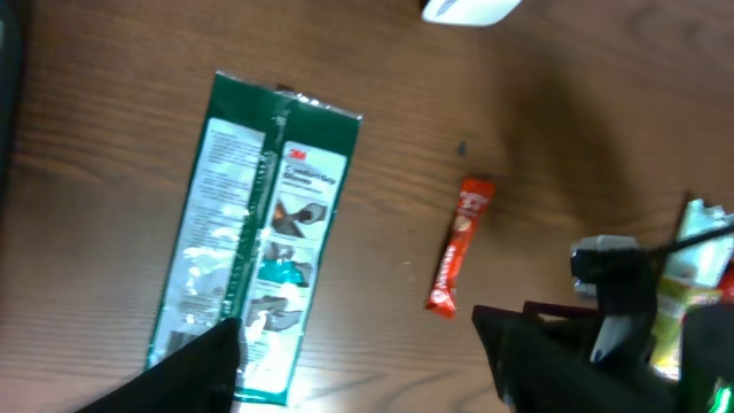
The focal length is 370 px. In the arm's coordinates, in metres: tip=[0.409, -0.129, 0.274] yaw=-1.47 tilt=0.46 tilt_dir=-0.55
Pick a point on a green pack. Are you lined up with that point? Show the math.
Green pack: pixel (279, 138)
Going straight down, the gripper lands at: (287, 216)
Offset right in the picture ~ -0.006 m
Offset up in the picture ~ 0.073 m
Picture right, in the arm's axes = (cos(yaw), sin(yaw)) = (cos(-1.47), sin(-1.47)) = (0.101, -0.995)
Picture up, in the arm's axes = (-sin(yaw), cos(yaw)) = (0.995, 0.101)
Move = offset right * picture right + offset up * picture up = -0.006 * (0.101, -0.995) + 0.073 * (0.995, 0.101) = (0.072, 0.013) m
Target = tip + move = (0.409, -0.129) + (0.072, 0.013) = (0.481, -0.116) m
Length of the move = sqrt(0.072**2 + 0.013**2) = 0.073 m
Lined up (within 0.02 m)? 0.073 >= 0.02, so no
